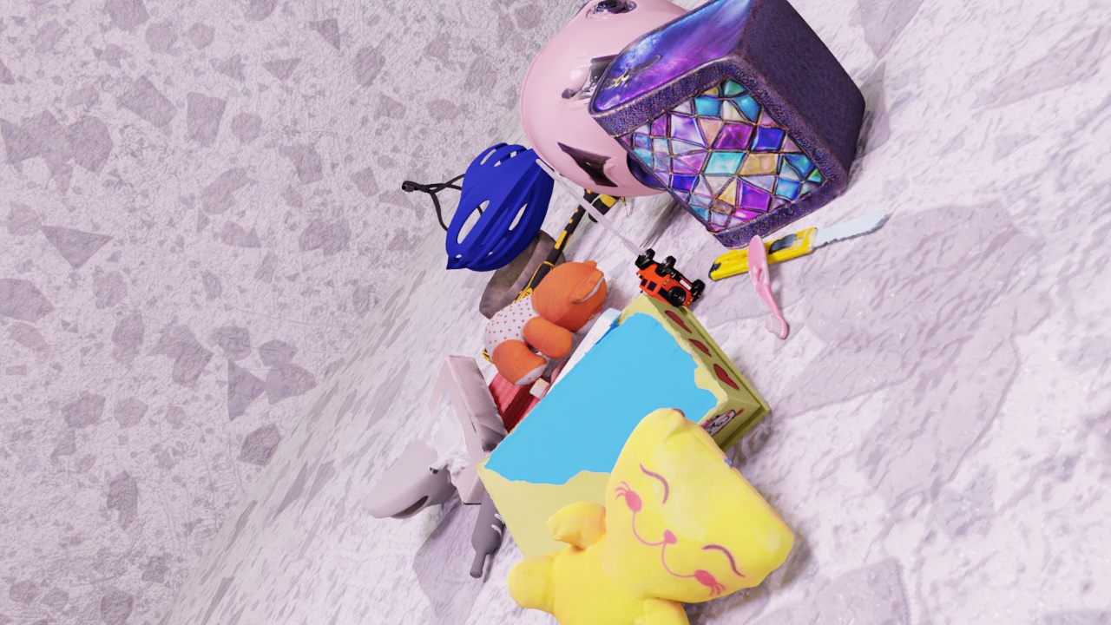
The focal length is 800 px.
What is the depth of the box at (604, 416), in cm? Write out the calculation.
Edges: (503, 521), (719, 345)
Actual size parallel to the image plane ≈ 22.7 cm
Size in pixels = √((719 - 503)² + (521 - 345)²) = 279 px
Depth = focal length · actual size / size in pixels = 800 · 22.7 / 279 = 65.1 cm
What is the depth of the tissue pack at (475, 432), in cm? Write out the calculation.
Edges: (448, 356), (477, 503)
Actual size parallel to the image plane ≈ 18.4 cm
Size in pixels = √((477 - 448)² + (503 - 356)²) = 150 px
Depth = focal length · actual size / size in pixels = 800 · 18.4 / 150 = 98.1 cm
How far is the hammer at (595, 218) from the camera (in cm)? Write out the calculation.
Edges: (483, 357), (635, 244)
Actual size parallel to the image plane ≈ 26.9 cm
Size in pixels = √((635 - 483)² + (357 - 244)²) = 189 px
Depth = focal length · actual size / size in pixels = 800 · 26.9 / 189 = 113.9 cm
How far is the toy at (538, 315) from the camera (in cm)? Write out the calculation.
Edges: (492, 363), (605, 276)
Actual size parallel to the image plane ≈ 17.6 cm
Size in pixels = √((605 - 492)² + (363 - 276)²) = 143 px
Depth = focal length · actual size / size in pixels = 800 · 17.6 / 143 = 98.5 cm
